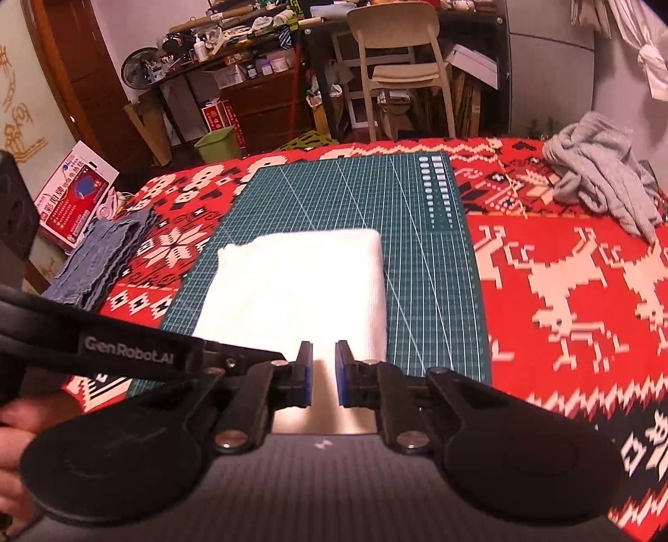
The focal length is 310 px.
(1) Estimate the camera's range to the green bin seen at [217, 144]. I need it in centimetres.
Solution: That's 164.6 cm.
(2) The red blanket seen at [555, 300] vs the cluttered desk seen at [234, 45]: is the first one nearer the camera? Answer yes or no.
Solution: Yes
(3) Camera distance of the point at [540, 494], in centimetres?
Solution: 3.1 cm.
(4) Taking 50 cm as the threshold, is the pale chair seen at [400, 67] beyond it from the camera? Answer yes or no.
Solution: Yes
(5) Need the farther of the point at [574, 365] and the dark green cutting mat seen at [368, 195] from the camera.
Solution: The dark green cutting mat seen at [368, 195], I'd say.
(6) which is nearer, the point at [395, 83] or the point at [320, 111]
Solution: That would be the point at [395, 83].
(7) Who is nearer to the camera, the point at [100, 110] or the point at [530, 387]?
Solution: The point at [530, 387].
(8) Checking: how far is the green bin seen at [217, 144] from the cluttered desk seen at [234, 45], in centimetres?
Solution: Estimated: 61.6 cm.
